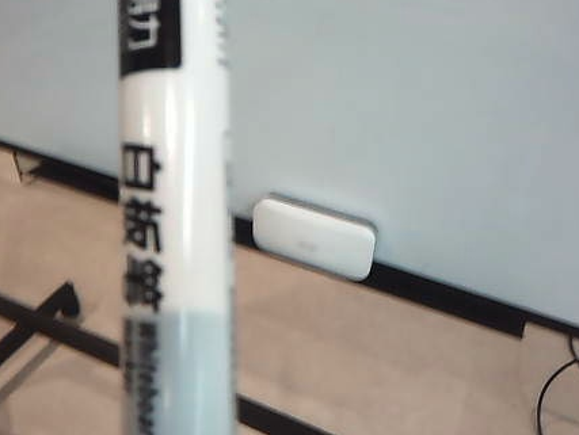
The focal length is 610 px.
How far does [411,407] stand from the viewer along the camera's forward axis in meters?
1.295

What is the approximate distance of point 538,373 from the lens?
1.376 meters

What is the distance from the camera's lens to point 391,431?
4.095 ft

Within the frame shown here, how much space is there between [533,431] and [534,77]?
39.35 inches

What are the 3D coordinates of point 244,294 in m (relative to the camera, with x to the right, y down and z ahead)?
(-0.113, 0.195, 1.545)

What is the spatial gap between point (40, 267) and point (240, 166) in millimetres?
1162

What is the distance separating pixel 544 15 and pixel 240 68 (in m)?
0.258

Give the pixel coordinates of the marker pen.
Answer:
(168, 235)

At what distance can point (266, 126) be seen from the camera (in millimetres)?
597

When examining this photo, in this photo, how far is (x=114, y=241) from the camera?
1.699 m

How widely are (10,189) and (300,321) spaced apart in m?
1.049

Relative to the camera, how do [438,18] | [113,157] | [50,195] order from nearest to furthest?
[438,18], [113,157], [50,195]

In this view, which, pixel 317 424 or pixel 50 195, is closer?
pixel 317 424

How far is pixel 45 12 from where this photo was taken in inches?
25.13

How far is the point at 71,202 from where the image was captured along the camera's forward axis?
1841 mm

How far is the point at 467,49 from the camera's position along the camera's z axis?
1.558ft

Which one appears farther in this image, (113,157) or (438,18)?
(113,157)

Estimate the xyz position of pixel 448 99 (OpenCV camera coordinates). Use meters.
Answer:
(0.127, -0.095, 0.503)
